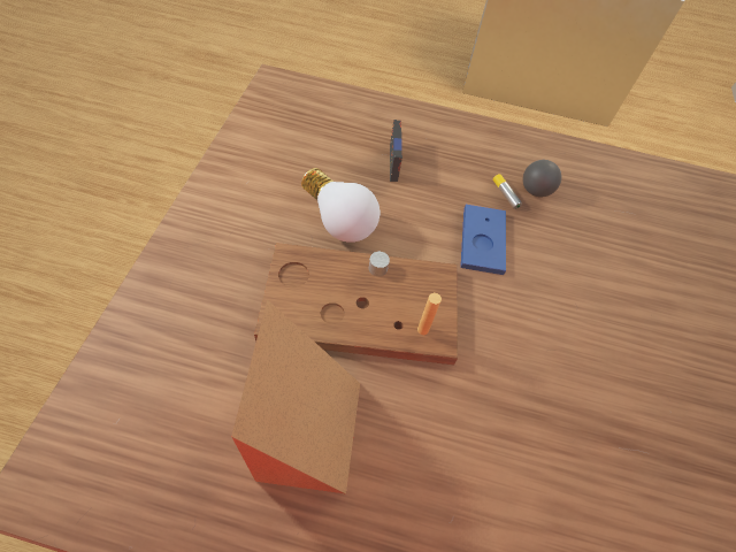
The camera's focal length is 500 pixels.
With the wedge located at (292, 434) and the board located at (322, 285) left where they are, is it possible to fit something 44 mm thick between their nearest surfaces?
No.
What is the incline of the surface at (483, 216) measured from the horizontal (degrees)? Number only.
2
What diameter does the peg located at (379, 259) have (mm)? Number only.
18
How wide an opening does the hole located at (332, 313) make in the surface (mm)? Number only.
21
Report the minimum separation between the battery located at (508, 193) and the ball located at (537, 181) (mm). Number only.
13
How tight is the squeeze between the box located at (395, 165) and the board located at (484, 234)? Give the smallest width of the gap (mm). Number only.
77
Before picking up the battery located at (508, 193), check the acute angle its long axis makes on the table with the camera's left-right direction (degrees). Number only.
67
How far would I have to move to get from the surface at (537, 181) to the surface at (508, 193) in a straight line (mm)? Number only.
32
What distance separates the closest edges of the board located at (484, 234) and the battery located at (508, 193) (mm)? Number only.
13
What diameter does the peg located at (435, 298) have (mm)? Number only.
10
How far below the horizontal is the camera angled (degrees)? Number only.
57
